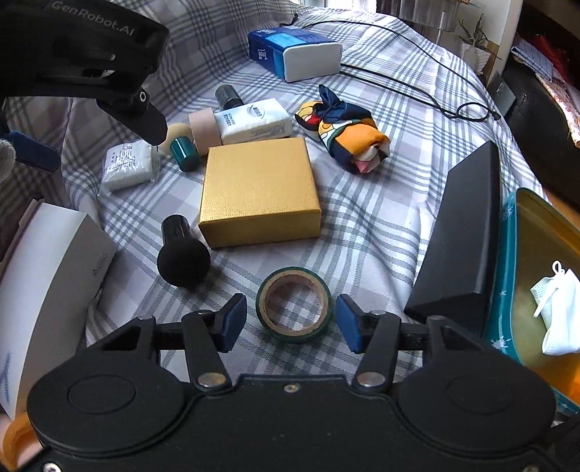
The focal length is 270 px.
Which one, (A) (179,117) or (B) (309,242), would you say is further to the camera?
(A) (179,117)

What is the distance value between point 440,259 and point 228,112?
0.791ft

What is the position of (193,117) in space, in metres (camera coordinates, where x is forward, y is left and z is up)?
(0.230, 0.094, 0.114)

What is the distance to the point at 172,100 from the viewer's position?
31.6 cm

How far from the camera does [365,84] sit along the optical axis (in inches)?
13.69

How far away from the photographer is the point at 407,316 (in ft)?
0.541

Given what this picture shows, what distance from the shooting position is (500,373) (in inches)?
1.86

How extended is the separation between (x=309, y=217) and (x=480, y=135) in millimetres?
299

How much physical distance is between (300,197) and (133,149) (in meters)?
0.187

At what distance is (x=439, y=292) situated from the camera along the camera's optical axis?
14.0 cm

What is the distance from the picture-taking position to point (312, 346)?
6.28 inches

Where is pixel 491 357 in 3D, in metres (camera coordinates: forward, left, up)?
(0.054, -0.054, -0.033)

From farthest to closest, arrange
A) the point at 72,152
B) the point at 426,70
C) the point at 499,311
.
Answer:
1. the point at 426,70
2. the point at 72,152
3. the point at 499,311

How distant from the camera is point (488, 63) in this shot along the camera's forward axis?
753 mm

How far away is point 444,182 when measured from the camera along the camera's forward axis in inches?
9.35

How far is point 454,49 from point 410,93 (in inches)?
34.24

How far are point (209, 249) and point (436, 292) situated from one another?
161 mm

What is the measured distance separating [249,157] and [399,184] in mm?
135

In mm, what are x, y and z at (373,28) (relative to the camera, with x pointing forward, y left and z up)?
(478, -191, 490)

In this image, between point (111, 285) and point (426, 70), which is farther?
point (426, 70)

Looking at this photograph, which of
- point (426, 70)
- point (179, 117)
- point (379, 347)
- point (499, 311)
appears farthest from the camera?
point (426, 70)

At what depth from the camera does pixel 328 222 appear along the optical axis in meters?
0.207

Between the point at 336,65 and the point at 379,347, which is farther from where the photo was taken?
the point at 336,65
